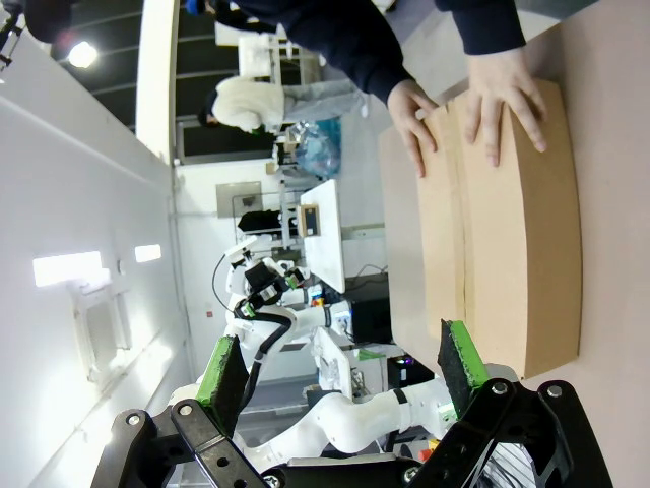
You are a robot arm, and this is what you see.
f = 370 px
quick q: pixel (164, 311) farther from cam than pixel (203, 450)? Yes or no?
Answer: yes
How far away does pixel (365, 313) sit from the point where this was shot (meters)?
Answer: 1.93 meters
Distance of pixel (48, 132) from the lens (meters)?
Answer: 1.93 meters
